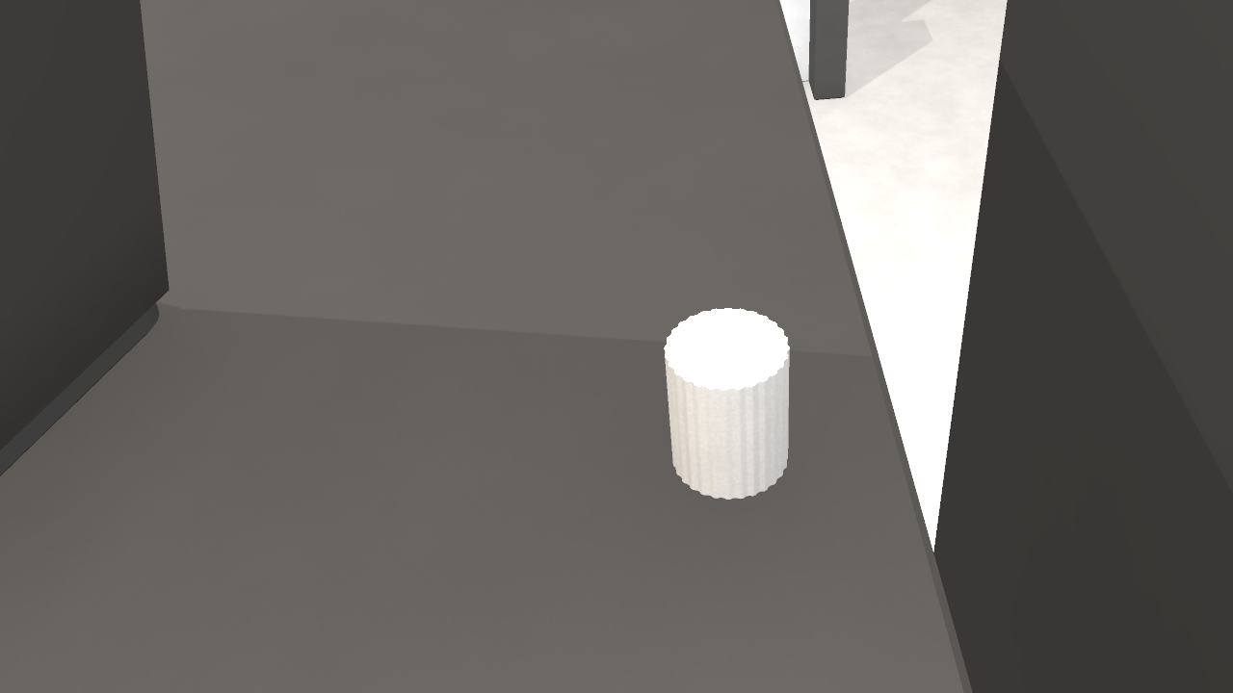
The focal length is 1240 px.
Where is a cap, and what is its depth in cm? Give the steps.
Pixel: (728, 401)
Opposite edges: (726, 308), (726, 499)
Span in the image = 499 - 308 = 191 px
True span ~ 3.9 cm
Depth = focal length * true span / span in the image = 1240 * 3.9 / 191 = 25.3 cm
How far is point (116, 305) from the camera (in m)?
0.288
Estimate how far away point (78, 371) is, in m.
0.285
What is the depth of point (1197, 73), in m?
0.471
